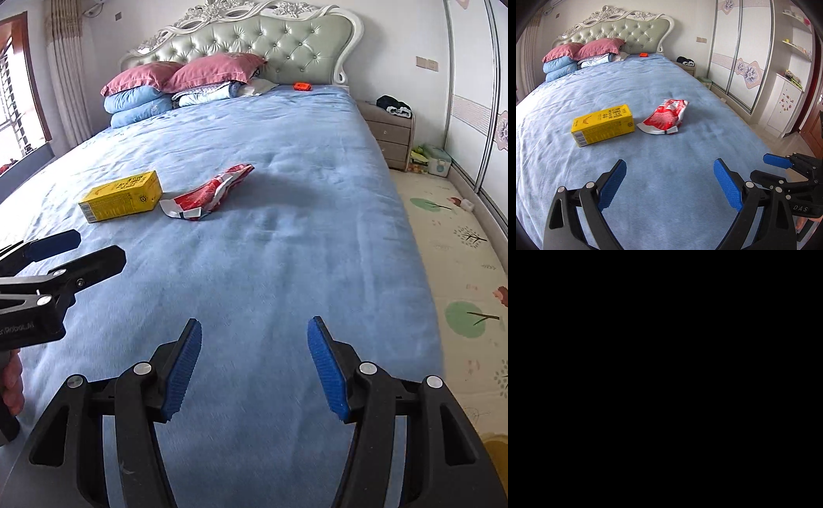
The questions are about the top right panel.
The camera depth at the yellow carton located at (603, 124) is 179 millimeters.
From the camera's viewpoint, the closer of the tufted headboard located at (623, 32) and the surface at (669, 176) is the surface at (669, 176).
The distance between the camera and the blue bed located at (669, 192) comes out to 137 millimeters.
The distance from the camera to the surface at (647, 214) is 111 millimeters.
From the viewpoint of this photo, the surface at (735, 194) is 65 millimeters away.
